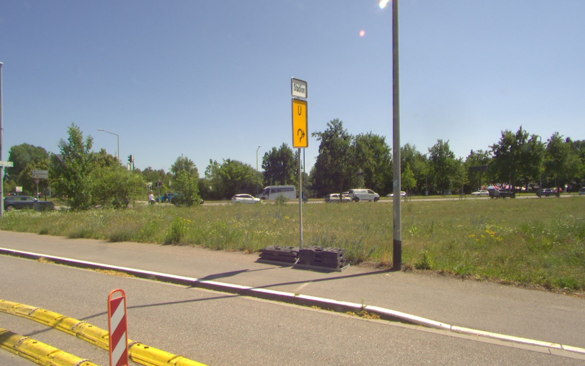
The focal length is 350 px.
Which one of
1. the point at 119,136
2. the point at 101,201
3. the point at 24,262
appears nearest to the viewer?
the point at 24,262

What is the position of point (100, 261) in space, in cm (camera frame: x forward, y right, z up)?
(762, -427, -167)

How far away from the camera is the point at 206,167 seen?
69403mm

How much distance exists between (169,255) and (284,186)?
58919 millimetres

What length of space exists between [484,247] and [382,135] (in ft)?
231

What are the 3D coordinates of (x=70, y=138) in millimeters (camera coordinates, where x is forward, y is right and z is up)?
(23773, -15343, 2929)

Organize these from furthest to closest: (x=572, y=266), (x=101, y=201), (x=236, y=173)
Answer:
(x=236, y=173), (x=101, y=201), (x=572, y=266)

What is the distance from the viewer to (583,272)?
5920 mm

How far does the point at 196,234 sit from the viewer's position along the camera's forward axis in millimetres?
10562

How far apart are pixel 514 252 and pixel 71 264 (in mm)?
9410

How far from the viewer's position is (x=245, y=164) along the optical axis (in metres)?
68.3

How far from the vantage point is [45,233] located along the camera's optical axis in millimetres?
12650

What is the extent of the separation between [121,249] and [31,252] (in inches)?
91.0

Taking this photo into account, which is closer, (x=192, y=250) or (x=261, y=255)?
(x=261, y=255)

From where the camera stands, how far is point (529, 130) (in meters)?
53.7

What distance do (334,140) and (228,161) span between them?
2862cm

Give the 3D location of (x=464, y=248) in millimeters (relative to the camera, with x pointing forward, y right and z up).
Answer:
(8304, 3993, -1472)

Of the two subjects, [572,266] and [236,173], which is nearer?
[572,266]

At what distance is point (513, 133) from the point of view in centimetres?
5599

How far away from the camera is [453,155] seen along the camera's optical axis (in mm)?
81657

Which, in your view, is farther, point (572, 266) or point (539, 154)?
point (539, 154)

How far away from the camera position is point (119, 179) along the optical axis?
83.3 feet

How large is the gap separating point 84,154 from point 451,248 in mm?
24125
